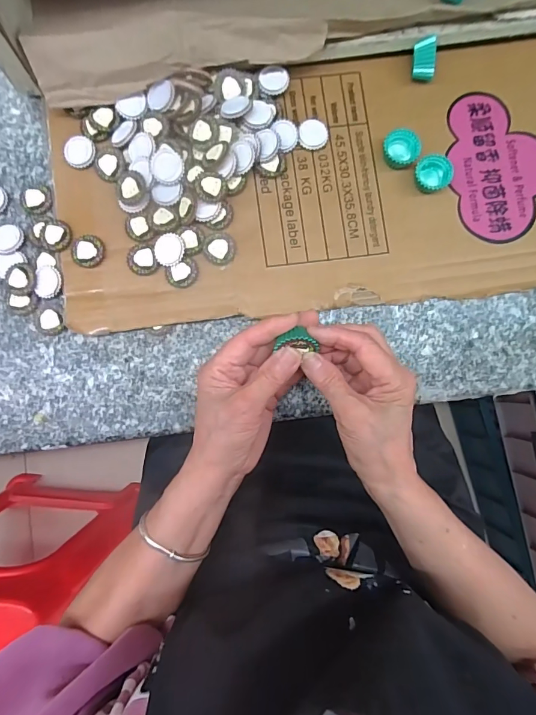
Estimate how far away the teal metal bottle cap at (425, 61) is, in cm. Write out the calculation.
Edge pixels: (426, 37), (422, 82)
True size ~ 4.2 cm
Apparent size = sqrt((426 - 422)**2 + (82 - 37)**2) = 45 px
Focal length ~ 400 px
Depth = focal length * true size / apparent size = 400 * 4.2 / 45 = 37.3 cm
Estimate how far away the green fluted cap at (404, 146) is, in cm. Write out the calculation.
Edge pixels: (401, 128), (401, 169)
True size ~ 3.7 cm
Apparent size = 169 - 128 = 41 px
Depth = focal length * true size / apparent size = 400 * 3.7 / 41 = 36.1 cm
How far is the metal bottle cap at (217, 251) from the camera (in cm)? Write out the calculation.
Edge pixels: (219, 233), (219, 265)
True size ~ 2.8 cm
Apparent size = 265 - 233 = 32 px
Depth = focal length * true size / apparent size = 400 * 2.8 / 32 = 35.0 cm
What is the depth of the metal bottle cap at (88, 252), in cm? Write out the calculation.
Edge pixels: (71, 251), (104, 251)
True size ~ 2.9 cm
Apparent size = 104 - 71 = 33 px
Depth = focal length * true size / apparent size = 400 * 2.9 / 33 = 35.2 cm
